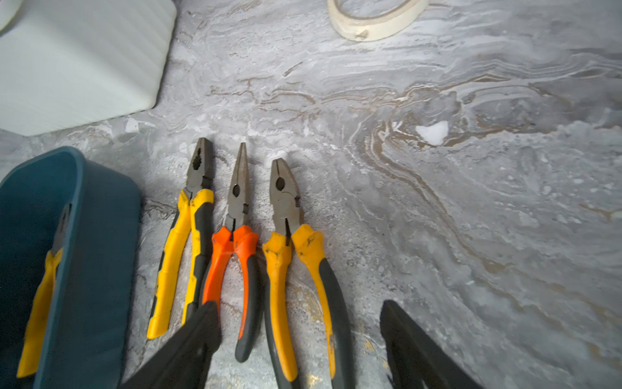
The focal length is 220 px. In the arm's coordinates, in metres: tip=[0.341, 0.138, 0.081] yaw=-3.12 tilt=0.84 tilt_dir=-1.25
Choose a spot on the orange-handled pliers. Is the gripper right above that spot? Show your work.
Orange-handled pliers: pixel (236, 239)
Where the gripper would land: (328, 300)
Error right in the picture ≈ -0.074 m
Error up in the picture ≈ 0.039 m
Picture right, in the arm's axes = (cos(yaw), sin(yaw)) = (cos(-3.12), sin(-3.12)) = (-1.000, -0.022)
Picture up, in the arm's axes = (-sin(yaw), cos(yaw)) = (0.022, -1.000)
Move = error right × picture right + error up × picture up = -0.074 × (-1.000, -0.022) + 0.039 × (0.022, -1.000) = (0.075, -0.037) m
Goal = tip + move = (0.341, 0.138) + (0.075, -0.037) = (0.416, 0.101) m
Length of the move = √(0.075² + (-0.037)²) = 0.084 m
Lined up (within 0.02 m)? 0.084 ≥ 0.02, so no
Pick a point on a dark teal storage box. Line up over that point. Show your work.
Dark teal storage box: pixel (57, 179)
Where the gripper would land: (328, 300)
Error right in the picture ≈ -0.312 m
Error up in the picture ≈ 0.109 m
Picture right, in the arm's axes = (cos(yaw), sin(yaw)) = (cos(-3.12), sin(-3.12)) = (-1.000, -0.022)
Picture up, in the arm's axes = (-sin(yaw), cos(yaw)) = (0.022, -1.000)
Move = error right × picture right + error up × picture up = -0.312 × (-1.000, -0.022) + 0.109 × (0.022, -1.000) = (0.314, -0.102) m
Goal = tip + move = (0.341, 0.138) + (0.314, -0.102) = (0.655, 0.036) m
Length of the move = √(0.314² + (-0.102)²) = 0.330 m
Lined up to begin with (within 0.02 m)? 0.330 ≥ 0.02, so no
